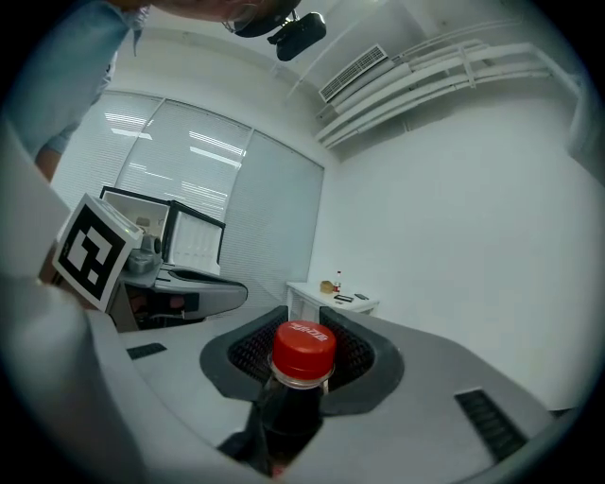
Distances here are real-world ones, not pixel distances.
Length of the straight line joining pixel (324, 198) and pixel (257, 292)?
1.44 m

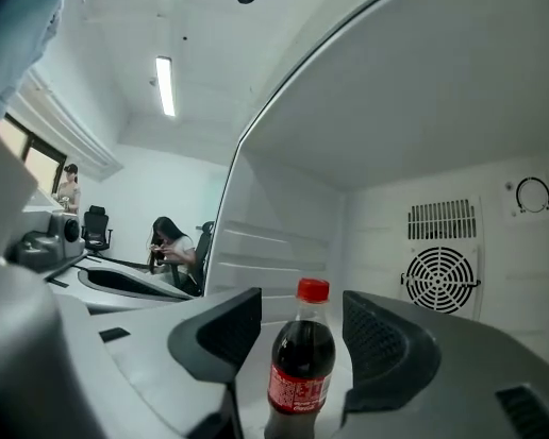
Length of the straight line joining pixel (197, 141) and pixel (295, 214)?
4.08 m

